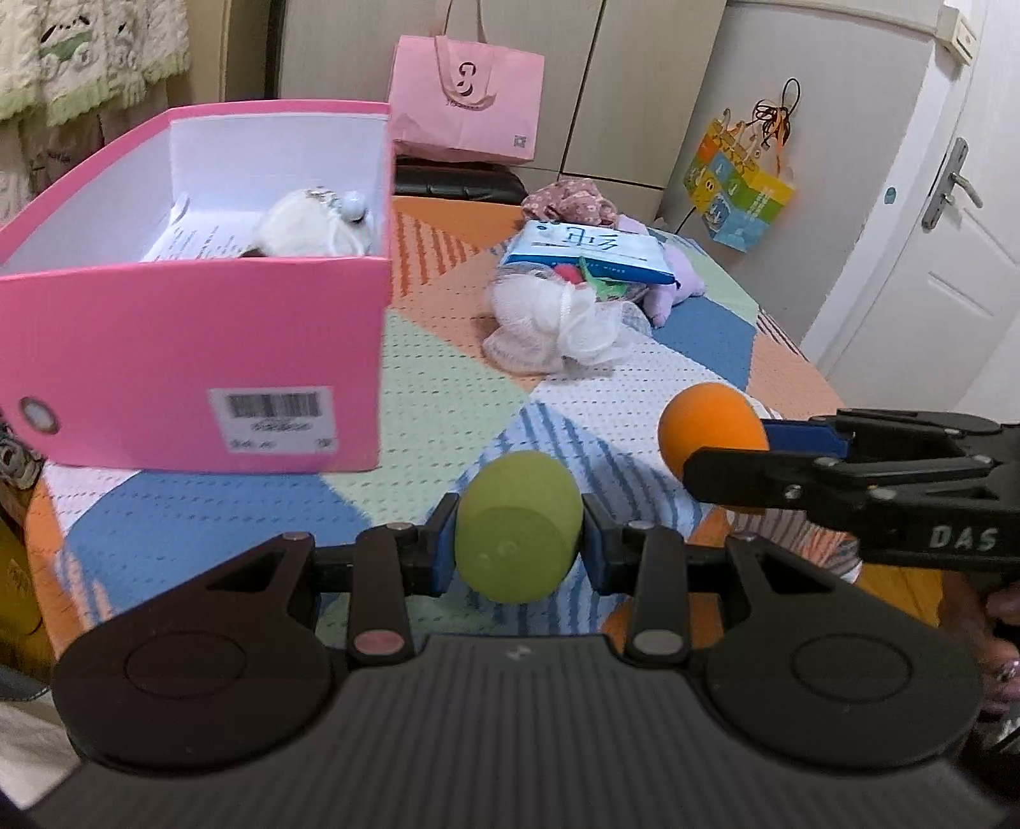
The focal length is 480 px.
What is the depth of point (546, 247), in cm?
32.2
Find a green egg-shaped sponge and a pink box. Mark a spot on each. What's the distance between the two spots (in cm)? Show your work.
Green egg-shaped sponge: at (518, 513), depth ≈ 12.3 cm
Pink box: at (150, 349), depth ≈ 13.2 cm
Difference across the image ≈ 13.9 cm
Depth difference = 13.2 - 12.3 = 0.9 cm
Total distance = √(difference across the image² + depth difference²) = √(13.9² + 0.9²) = 13.9 cm
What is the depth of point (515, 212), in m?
0.477
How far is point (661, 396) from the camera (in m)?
0.301
